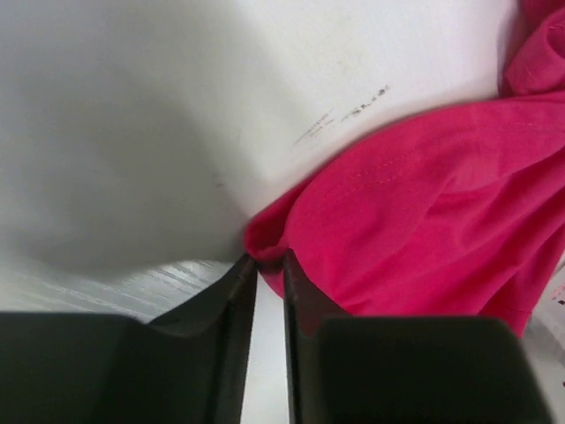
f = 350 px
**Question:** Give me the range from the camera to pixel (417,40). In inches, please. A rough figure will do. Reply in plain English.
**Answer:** From the viewpoint of this photo, pixel (417,40) is 5 inches away.

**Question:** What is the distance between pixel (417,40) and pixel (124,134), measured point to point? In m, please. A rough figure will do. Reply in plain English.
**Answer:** The vector from pixel (417,40) to pixel (124,134) has a length of 0.11 metres.

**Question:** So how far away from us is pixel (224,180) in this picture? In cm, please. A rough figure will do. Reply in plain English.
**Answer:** The z-distance from the camera to pixel (224,180) is 12 centimetres.

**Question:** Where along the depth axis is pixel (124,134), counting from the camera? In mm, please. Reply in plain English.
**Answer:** Pixel (124,134) appears at a camera distance of 95 millimetres.

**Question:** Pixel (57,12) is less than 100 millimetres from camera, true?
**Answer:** yes

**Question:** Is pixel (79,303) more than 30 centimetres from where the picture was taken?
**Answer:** no

